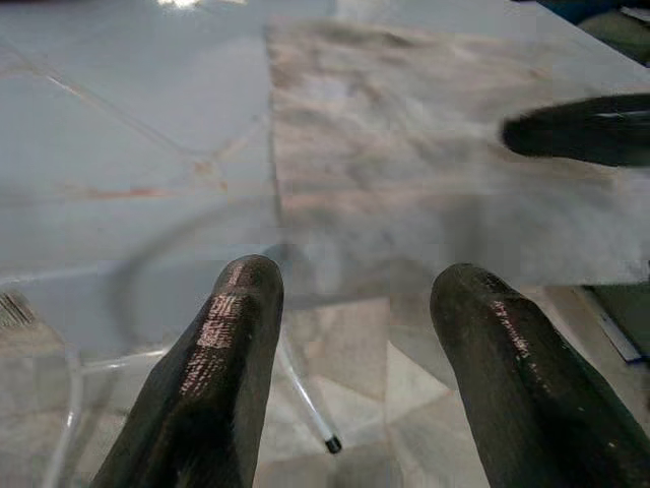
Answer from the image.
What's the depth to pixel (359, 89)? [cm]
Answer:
~21.0 centimetres
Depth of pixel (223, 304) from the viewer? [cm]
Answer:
~7.3 centimetres
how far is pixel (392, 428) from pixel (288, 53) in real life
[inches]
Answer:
~31.9 inches
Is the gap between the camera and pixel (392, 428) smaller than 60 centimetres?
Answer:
no
